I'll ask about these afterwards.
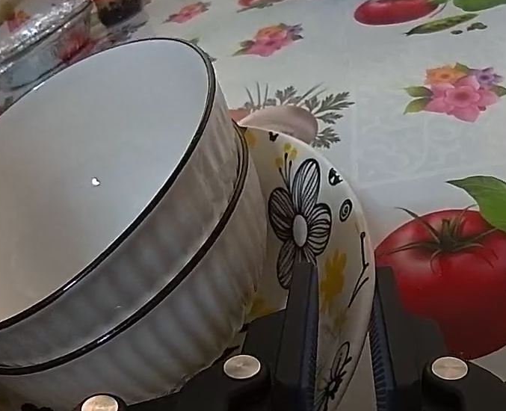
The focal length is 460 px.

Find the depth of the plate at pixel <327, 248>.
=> Somewhere near 13.6 cm.
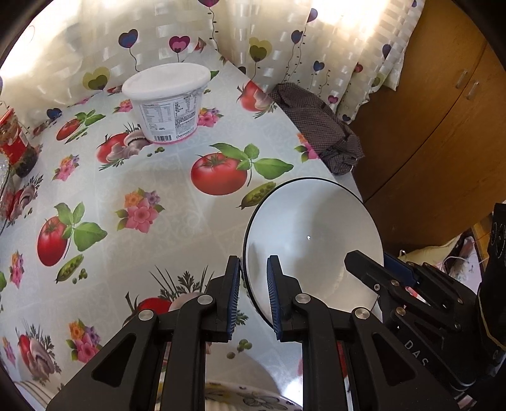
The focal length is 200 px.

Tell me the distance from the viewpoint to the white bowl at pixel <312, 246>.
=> Approximately 16.1 cm.
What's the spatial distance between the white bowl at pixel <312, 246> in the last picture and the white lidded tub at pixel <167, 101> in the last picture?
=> roughly 21.3 cm
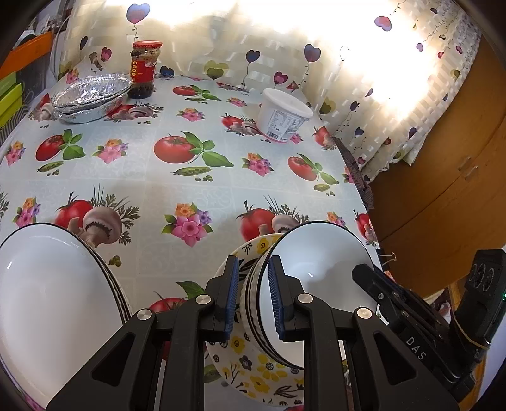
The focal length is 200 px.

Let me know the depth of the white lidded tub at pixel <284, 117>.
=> Looks like 34.7 cm.
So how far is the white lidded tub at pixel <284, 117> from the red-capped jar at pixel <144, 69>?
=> 31.5 cm
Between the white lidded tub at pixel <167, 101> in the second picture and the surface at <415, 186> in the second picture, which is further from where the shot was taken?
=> I think the surface at <415, 186> in the second picture.
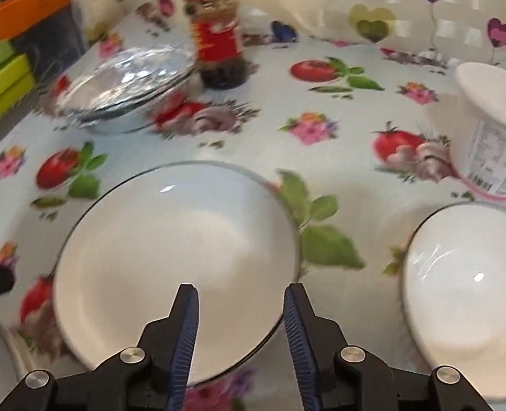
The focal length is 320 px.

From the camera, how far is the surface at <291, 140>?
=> It's 31.0 cm away.
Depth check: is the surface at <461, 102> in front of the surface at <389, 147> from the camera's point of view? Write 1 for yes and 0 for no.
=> 1
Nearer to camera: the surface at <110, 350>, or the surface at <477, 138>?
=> The surface at <110, 350> is closer.
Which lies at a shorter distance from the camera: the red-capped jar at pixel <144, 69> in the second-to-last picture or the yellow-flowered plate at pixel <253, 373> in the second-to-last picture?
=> That's the yellow-flowered plate.
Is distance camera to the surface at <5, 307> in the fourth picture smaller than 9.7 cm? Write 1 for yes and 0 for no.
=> 0
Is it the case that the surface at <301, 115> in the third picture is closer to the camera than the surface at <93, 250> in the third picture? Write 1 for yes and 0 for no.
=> 0
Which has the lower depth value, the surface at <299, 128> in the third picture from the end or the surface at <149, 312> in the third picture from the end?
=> The surface at <149, 312> in the third picture from the end is in front.
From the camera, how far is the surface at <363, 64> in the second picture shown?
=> Its depth is about 45.3 cm.
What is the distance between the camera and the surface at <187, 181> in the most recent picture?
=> It's 25.3 cm away.
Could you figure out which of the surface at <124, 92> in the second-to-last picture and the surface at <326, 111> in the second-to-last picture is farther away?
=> The surface at <326, 111> in the second-to-last picture is deeper.
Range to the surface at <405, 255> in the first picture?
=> Around 17.2 cm.
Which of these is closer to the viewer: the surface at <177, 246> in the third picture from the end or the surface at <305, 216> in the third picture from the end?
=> Looks like the surface at <305, 216> in the third picture from the end.
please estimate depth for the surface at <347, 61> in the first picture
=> Its depth is about 29.0 cm.
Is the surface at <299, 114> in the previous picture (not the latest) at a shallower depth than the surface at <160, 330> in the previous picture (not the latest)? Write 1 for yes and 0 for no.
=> 0
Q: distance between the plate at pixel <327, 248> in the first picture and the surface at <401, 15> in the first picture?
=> I'd say 25.3 cm.
